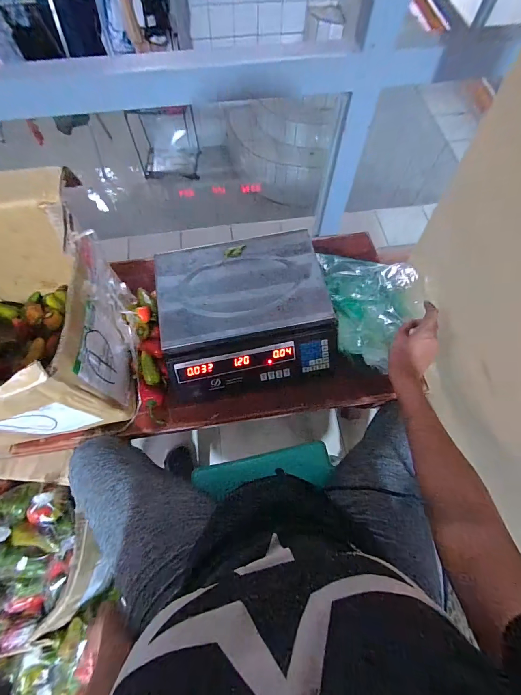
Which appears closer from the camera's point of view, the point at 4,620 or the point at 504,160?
the point at 504,160

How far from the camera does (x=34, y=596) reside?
0.625 meters

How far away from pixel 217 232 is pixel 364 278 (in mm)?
772

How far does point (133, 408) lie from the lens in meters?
0.636

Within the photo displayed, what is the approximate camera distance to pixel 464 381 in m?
0.524

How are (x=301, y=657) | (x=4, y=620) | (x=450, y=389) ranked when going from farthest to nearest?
(x=4, y=620)
(x=450, y=389)
(x=301, y=657)

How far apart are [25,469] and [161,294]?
0.469 meters

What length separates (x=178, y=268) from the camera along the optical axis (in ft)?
2.109

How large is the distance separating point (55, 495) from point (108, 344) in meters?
0.359

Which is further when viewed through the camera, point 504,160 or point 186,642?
point 504,160

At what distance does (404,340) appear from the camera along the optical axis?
0.521 m

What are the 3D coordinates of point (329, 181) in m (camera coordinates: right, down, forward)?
(0.155, -0.373, 0.700)

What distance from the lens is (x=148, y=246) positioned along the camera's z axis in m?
1.251

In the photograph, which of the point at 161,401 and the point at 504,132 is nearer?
the point at 504,132

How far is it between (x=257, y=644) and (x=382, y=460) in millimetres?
411

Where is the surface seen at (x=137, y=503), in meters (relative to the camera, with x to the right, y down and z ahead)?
(-0.197, 0.251, 0.500)

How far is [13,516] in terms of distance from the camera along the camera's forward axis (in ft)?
2.013

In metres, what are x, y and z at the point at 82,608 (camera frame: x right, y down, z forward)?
(-0.417, 0.612, 0.730)

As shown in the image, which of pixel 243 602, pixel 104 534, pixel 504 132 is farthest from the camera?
pixel 104 534

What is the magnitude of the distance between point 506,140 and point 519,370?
0.936 ft

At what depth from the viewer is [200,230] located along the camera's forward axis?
126.1 cm

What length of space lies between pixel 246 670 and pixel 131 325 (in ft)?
1.741

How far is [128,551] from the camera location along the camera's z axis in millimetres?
470
